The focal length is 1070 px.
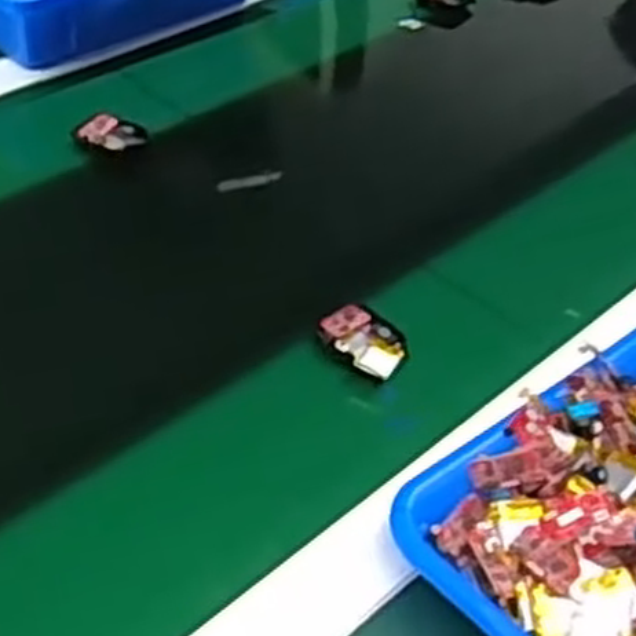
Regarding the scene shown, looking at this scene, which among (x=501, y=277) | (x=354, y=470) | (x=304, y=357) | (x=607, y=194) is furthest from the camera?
(x=607, y=194)

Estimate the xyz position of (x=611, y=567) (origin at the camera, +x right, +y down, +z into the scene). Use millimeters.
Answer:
(118, 101, 451)

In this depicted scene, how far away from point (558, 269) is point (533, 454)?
20.4cm

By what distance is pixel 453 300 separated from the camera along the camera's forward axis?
2.025 feet

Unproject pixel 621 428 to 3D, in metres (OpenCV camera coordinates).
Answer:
(0.136, 0.050, 0.502)

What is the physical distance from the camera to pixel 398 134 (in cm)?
238.7

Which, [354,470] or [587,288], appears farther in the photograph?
[587,288]

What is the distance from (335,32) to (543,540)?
509mm

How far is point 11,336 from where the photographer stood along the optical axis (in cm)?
66.2

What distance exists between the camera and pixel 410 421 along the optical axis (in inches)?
21.30

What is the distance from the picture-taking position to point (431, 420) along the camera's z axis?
54.0cm

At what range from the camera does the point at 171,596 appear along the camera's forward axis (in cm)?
44.8

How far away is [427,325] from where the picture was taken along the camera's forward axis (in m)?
0.595

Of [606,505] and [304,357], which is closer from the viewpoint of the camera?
[606,505]

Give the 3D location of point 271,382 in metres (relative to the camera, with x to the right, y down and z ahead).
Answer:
(-0.024, 0.032, 0.545)

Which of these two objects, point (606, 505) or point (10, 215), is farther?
point (10, 215)

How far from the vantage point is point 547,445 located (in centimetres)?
49.0

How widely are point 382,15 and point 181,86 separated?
0.311m

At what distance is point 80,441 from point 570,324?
31.0cm

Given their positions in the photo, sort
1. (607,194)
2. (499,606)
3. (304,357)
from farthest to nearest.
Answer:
(607,194)
(304,357)
(499,606)

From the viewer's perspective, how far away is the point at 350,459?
51.2 centimetres

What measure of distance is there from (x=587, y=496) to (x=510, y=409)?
0.200 ft

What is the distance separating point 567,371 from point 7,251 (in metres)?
0.346
